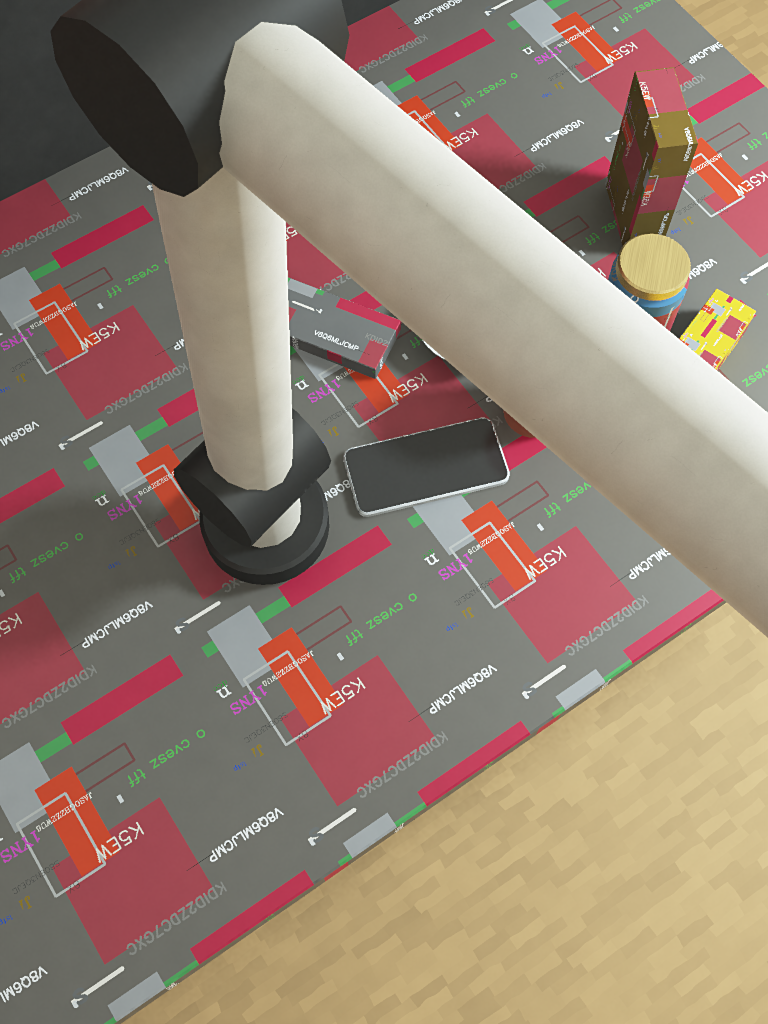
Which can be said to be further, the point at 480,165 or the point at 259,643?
the point at 480,165

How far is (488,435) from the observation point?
3.771 ft

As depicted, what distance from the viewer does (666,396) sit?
46.5 centimetres

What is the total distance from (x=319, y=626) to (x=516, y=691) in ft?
0.620

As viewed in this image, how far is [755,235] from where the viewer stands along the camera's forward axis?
4.118ft

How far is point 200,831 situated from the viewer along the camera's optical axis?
100.6 cm

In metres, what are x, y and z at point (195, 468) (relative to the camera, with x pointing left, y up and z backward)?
(0.154, 0.036, -0.957)

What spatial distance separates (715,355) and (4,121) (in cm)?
75.3

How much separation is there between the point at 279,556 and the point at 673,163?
528 mm

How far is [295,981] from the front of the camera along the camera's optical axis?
1526 mm

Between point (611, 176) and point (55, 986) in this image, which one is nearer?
point (55, 986)

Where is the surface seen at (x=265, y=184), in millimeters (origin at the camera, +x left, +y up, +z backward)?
(52, 143, -512)

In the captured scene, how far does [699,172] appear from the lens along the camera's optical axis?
128.9cm

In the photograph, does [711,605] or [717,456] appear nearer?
[717,456]

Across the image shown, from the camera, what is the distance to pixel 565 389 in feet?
1.555

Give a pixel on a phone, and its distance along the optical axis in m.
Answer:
(425, 467), 1.136 m

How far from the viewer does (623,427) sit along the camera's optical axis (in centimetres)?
46.8

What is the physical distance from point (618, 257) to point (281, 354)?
0.460m
